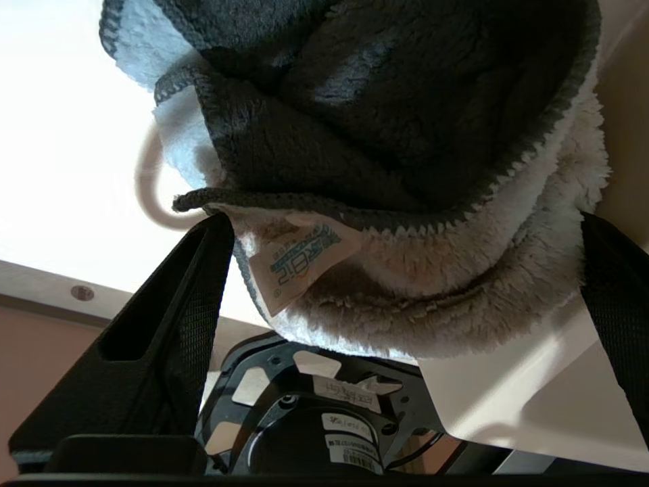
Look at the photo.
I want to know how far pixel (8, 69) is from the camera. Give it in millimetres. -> Looks like 138 millimetres.
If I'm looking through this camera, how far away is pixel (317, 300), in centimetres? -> 12 centimetres from the camera.
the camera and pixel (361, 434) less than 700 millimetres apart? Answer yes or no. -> yes
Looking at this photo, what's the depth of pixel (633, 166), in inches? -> 4 inches.
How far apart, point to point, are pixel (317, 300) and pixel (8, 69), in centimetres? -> ~12 centimetres
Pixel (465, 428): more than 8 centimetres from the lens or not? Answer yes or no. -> yes
